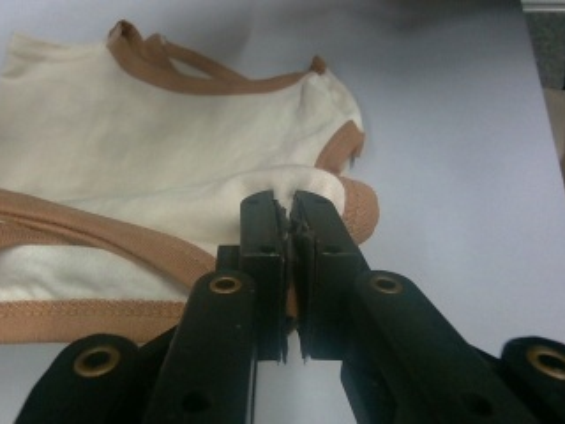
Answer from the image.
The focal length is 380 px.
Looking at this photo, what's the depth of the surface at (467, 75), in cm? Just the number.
22.1
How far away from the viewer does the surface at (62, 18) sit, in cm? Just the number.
27.5
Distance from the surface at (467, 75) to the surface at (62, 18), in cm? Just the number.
28.2
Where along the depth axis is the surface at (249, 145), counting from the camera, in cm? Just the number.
20.9
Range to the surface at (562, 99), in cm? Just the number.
29.2
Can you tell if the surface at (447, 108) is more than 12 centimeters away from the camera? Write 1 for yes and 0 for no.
1
